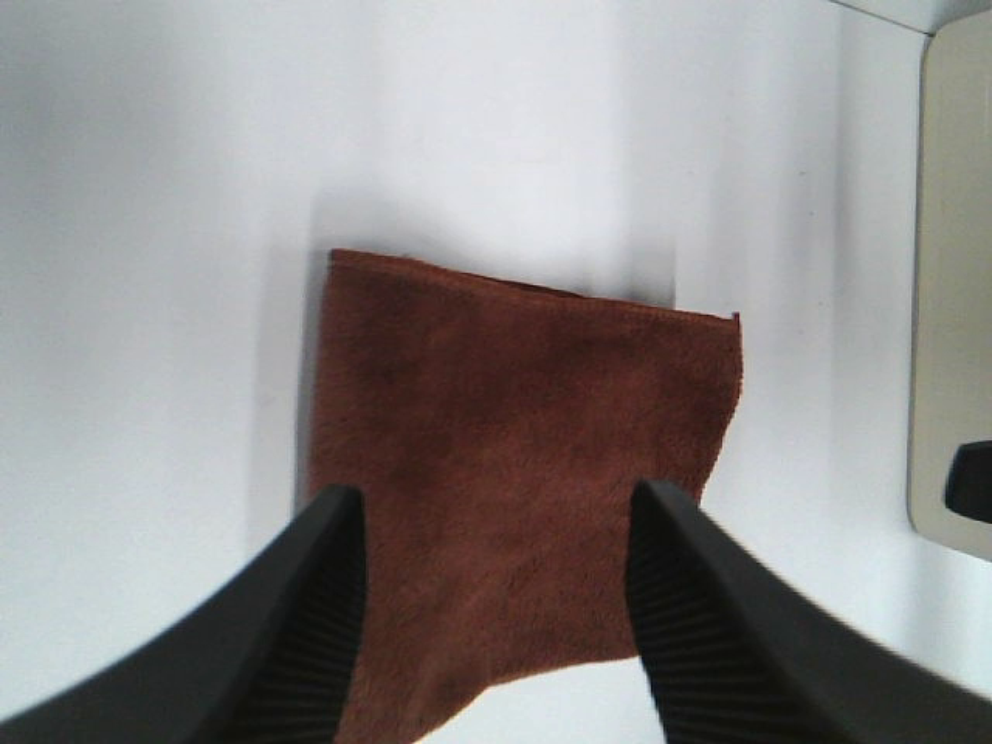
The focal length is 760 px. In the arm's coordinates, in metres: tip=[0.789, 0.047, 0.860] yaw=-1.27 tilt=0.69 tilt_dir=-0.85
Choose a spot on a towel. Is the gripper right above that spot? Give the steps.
Towel: pixel (527, 420)
Going straight down, the gripper lands at: (219, 407)
Offset right in the image: about 0.105 m
Offset up in the image: about -0.013 m
Image right, in the arm's axes = (cos(yaw), sin(yaw)) = (cos(-1.27), sin(-1.27)) = (0.296, -0.955)
Image up, in the arm's axes = (-sin(yaw), cos(yaw)) = (0.955, 0.296)
Move = offset right * image right + offset up * image up = 0.105 * (0.296, -0.955) + (-0.013) * (0.955, 0.296) = (0.019, -0.104) m
Goal = tip + move = (0.789, 0.047) + (0.019, -0.104) = (0.808, -0.057) m
Length of the move = sqrt(0.019^2 + (-0.104)^2) = 0.106 m
Lined up (within 0.02 m)? 0.106 >= 0.02, so no
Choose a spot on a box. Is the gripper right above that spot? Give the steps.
Box: pixel (955, 310)
Going straight down, the gripper lands at: (219, 407)
Offset right in the image: about 0.394 m
Offset up in the image: about 0.021 m
Image right, in the arm's axes = (cos(yaw), sin(yaw)) = (cos(-1.27), sin(-1.27)) = (0.296, -0.955)
Image up, in the arm's axes = (-sin(yaw), cos(yaw)) = (0.955, 0.296)
Move = offset right * image right + offset up * image up = 0.394 * (0.296, -0.955) + 0.021 * (0.955, 0.296) = (0.137, -0.370) m
Goal = tip + move = (0.789, 0.047) + (0.137, -0.370) = (0.926, -0.323) m
Length of the move = sqrt(0.137^2 + (-0.370)^2) = 0.395 m
Lined up (within 0.02 m)? 0.395 >= 0.02, so no
